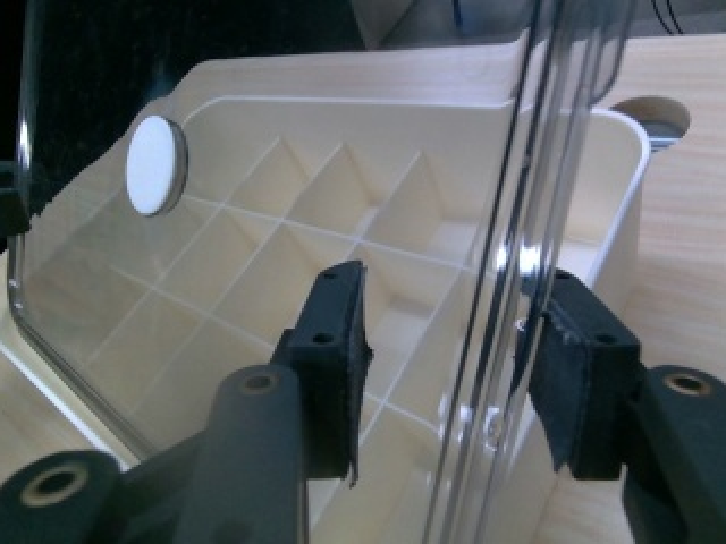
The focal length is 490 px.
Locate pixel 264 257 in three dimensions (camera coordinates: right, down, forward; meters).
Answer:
(-0.051, -0.008, 0.264)

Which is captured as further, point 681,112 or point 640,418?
point 681,112

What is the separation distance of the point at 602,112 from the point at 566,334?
0.135 metres

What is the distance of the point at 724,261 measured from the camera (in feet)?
0.667

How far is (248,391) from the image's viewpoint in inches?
2.55

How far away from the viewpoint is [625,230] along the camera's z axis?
162 mm

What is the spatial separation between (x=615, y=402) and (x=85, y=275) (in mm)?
284

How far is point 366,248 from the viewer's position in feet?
0.766

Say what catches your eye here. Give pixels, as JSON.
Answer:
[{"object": "lid", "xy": [532, 171]}]

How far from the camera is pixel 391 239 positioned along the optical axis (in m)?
0.250

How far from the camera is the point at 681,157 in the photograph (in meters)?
0.244

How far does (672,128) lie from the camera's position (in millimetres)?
270

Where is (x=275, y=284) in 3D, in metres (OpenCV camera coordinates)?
(-0.046, 0.007, 0.270)

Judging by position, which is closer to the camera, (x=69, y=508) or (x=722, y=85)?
(x=69, y=508)

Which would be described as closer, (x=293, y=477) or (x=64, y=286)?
(x=293, y=477)

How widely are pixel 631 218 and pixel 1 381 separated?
1.444 feet

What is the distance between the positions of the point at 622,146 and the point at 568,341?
136mm

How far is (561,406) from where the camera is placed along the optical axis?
0.079 meters
